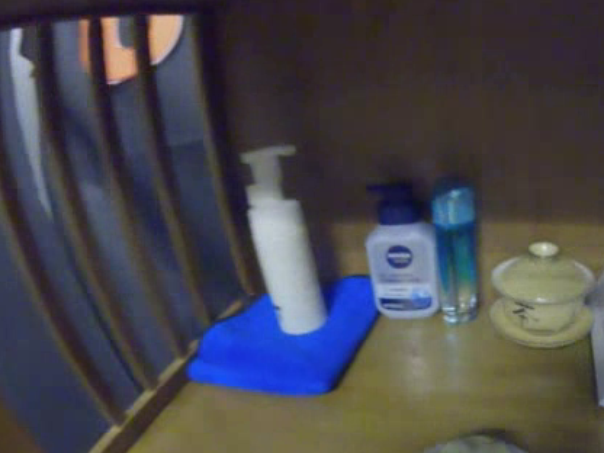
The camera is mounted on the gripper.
In camera coordinates, the blue cloth located at (283, 349) has a depth of 38 cm.
Looking through the camera, the white pump bottle located at (282, 244) is about 40 cm away.
The photo places the spot at pixel (203, 38) at a depth of 43 cm.
The distance of the spot at pixel (183, 90) from the lidded teacup located at (540, 294) is about 38 cm.
The teal bottle located at (456, 249) lies at roughly 37 cm from the camera.
